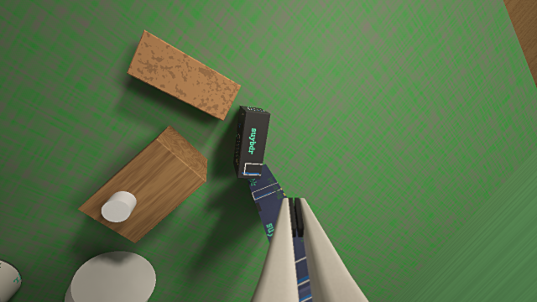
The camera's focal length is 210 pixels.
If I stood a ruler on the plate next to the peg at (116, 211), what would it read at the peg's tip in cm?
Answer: 1.3
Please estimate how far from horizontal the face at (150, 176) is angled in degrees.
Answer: 0
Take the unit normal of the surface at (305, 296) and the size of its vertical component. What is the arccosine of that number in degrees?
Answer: 0
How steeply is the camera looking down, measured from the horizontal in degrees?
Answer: 67
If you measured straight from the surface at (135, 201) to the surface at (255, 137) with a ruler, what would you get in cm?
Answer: 10.5
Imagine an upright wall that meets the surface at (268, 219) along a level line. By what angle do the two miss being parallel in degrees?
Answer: 0
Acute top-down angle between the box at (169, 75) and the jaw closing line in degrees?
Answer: 31
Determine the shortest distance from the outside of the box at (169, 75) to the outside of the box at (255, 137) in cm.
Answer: 1.0
